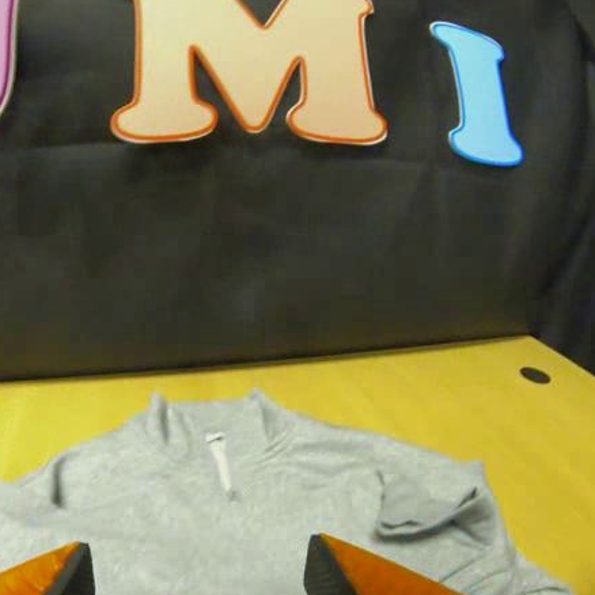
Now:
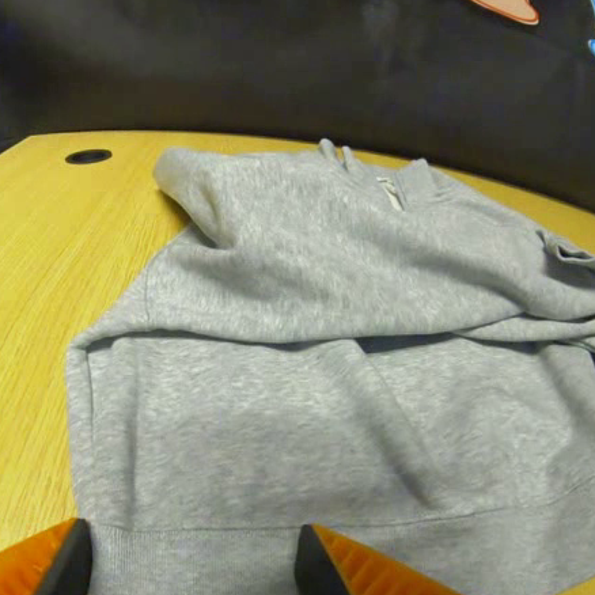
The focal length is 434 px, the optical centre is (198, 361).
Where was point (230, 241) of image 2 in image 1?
out of view
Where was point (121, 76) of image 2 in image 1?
out of view
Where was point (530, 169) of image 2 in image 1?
[397, 329]
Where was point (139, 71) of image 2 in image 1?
out of view
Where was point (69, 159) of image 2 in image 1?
out of view
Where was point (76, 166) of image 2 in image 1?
out of view
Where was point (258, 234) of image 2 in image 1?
out of view
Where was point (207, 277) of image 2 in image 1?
out of view
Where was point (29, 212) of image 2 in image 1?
out of view
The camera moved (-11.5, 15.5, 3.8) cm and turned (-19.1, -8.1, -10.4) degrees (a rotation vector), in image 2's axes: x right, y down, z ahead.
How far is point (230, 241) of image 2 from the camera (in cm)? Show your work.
In image 1: out of view, so can't triangulate
Depth by eye ~ 21.1 cm
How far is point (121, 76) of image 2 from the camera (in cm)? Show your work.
In image 1: out of view, so can't triangulate
Depth by eye ~ 43.2 cm
